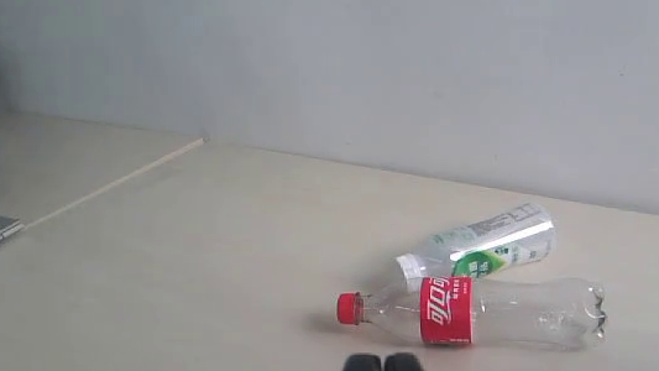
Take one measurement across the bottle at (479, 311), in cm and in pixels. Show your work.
Physical size: about 24.9 cm
Edges: (338, 310), (605, 313)
Size in the image = sqrt((605 - 338)^2 + (313 - 310)^2) = 267 px
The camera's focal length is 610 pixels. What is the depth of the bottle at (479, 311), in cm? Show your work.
Depth = focal length * physical size / size in the image = 610 * 24.9 / 267 = 56.9 cm
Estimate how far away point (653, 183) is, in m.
0.74
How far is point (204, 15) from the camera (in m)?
0.99
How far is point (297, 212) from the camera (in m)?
0.86
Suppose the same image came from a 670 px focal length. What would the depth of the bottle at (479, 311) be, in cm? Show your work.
Depth = focal length * physical size / size in the image = 670 * 24.9 / 267 = 62.5 cm
